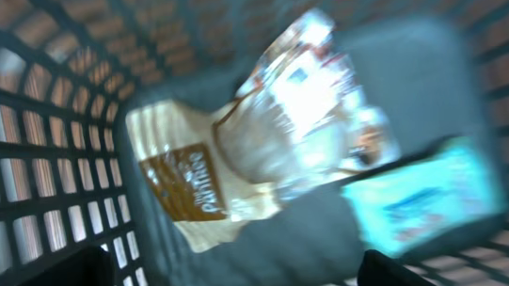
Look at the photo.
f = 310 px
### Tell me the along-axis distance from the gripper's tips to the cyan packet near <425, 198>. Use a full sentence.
Only counting the approach direction, the cyan packet near <425, 198> is forward of the fingertip plane by 0.161 m.

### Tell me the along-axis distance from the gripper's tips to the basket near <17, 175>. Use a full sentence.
Only counting the approach direction, the basket near <17, 175> is forward of the fingertip plane by 0.084 m.

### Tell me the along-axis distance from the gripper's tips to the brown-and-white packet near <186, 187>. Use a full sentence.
Only counting the approach direction, the brown-and-white packet near <186, 187> is forward of the fingertip plane by 0.190 m.

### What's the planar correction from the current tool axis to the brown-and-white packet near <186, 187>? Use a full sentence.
To center the brown-and-white packet near <186, 187> on the tool axis, the gripper moves 0.047 m left and 0.091 m down.

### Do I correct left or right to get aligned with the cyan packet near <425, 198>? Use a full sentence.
With the gripper as reference, the cyan packet near <425, 198> sits to the right.

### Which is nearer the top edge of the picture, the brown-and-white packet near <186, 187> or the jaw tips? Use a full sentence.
The brown-and-white packet near <186, 187> is nearer the top of the picture than the jaw tips.

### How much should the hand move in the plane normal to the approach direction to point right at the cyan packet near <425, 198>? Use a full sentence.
The alignment correction needed for the cyan packet near <425, 198> in the end effector's frame is 0.175 m right and 0.084 m down.

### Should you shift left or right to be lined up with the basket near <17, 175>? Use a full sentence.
To grasp the basket near <17, 175>, the jaws have to slide left.

